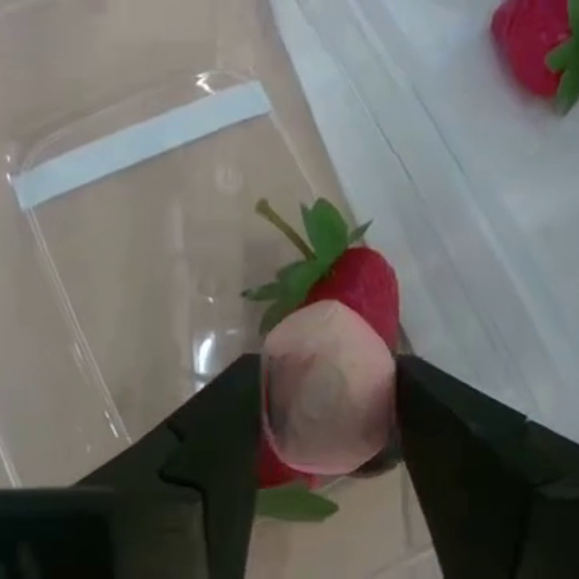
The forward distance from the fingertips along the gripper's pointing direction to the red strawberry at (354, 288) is 1.7 centimetres.
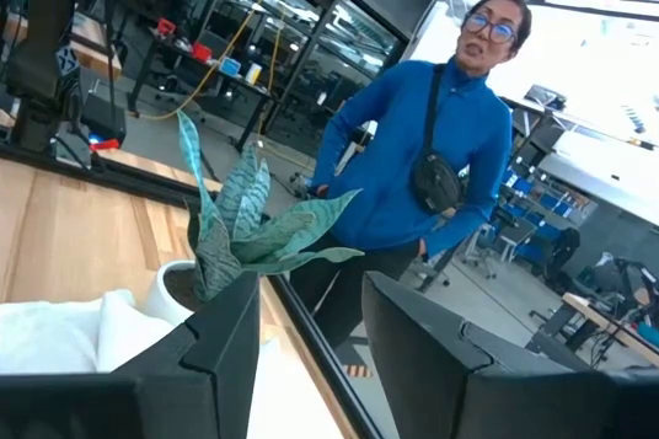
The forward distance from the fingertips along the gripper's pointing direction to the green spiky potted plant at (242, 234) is 24.7 centimetres.
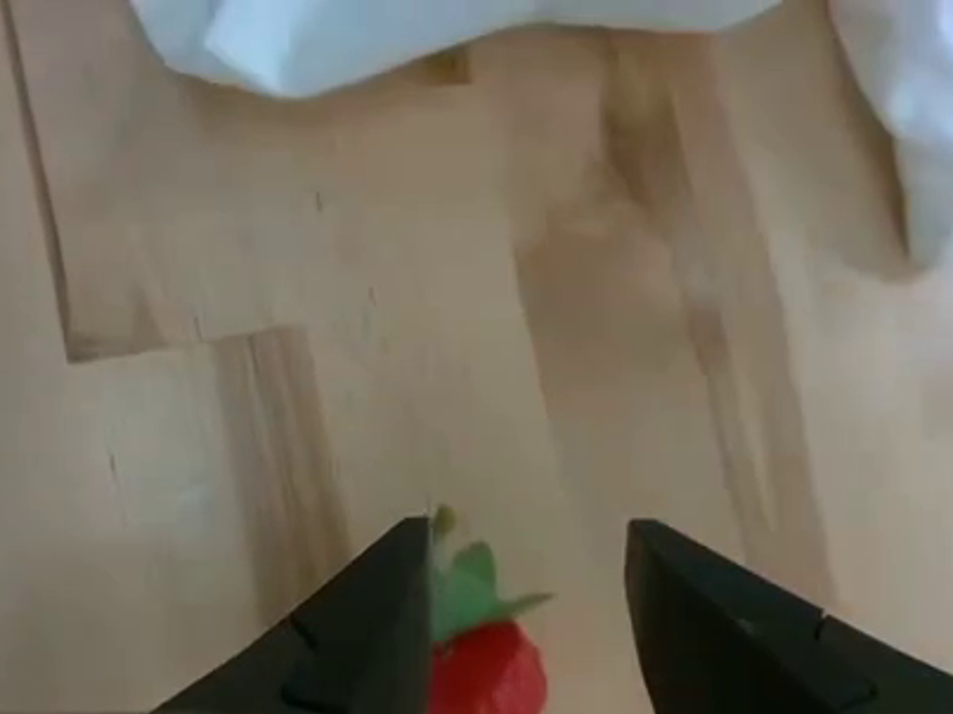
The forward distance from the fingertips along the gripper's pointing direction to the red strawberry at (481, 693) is 2.0 centimetres.
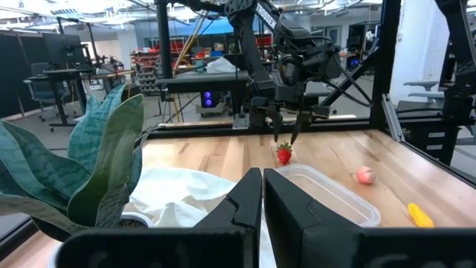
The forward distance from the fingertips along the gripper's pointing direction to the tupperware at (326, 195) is 23.3 centimetres.
